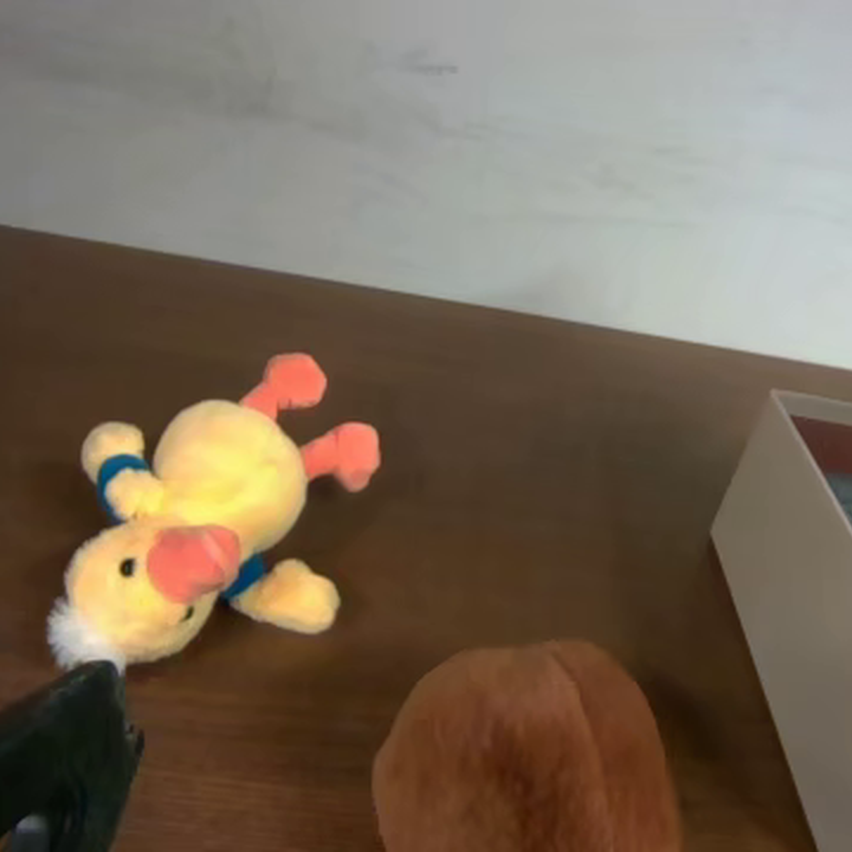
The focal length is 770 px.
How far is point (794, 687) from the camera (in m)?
0.30
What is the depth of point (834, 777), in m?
0.27
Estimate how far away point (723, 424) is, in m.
0.53
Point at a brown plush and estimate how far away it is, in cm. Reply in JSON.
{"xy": [521, 765], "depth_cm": 18.8}
